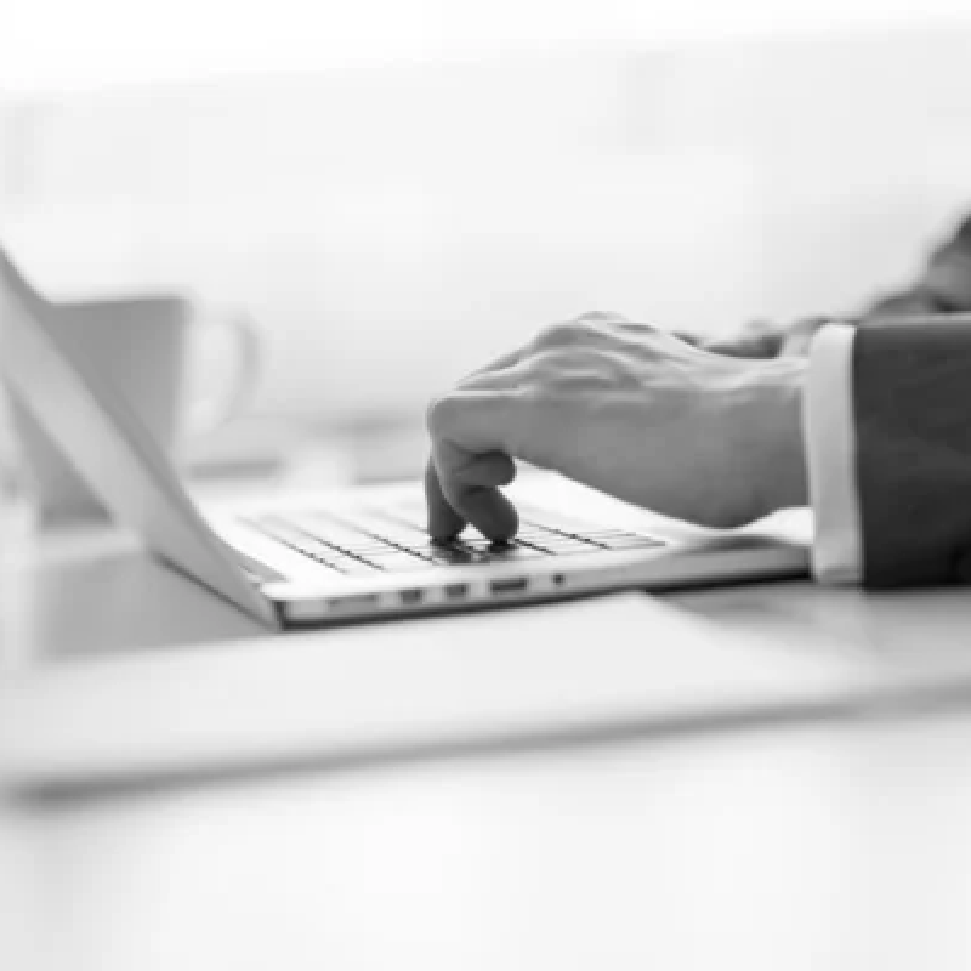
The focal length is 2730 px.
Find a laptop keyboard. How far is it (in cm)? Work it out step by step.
Location: (421, 549)
Edges: (246, 520), (663, 544)
Size in pixels = √((663 − 246)² + (544 − 520)²) = 418 px
Actual size ≈ 16.5 cm
Depth = focal length × actual size / size in pixels = 2730 × 16.5 / 418 = 107.8 cm
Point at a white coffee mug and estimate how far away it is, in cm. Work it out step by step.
Location: (149, 379)
Edges: (10, 479), (239, 307)
Size in pixels = √((239 − 10)² + (479 − 307)²) = 286 px
Actual size ≈ 14.3 cm
Depth = focal length × actual size / size in pixels = 2730 × 14.3 / 286 = 136.5 cm
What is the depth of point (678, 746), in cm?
73.5
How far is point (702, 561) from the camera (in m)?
0.986
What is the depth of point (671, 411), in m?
1.020
